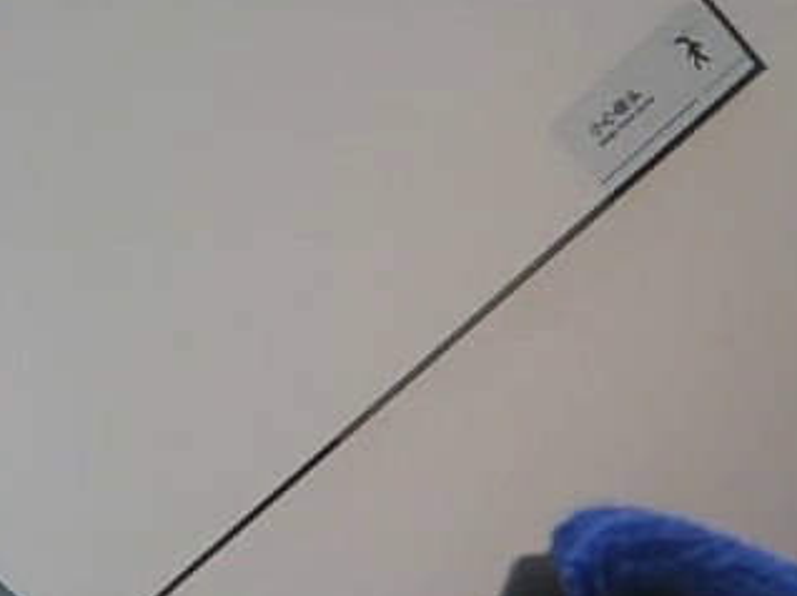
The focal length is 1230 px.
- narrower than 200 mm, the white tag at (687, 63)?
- Yes
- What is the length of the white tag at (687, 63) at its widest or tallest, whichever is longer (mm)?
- 143 mm.
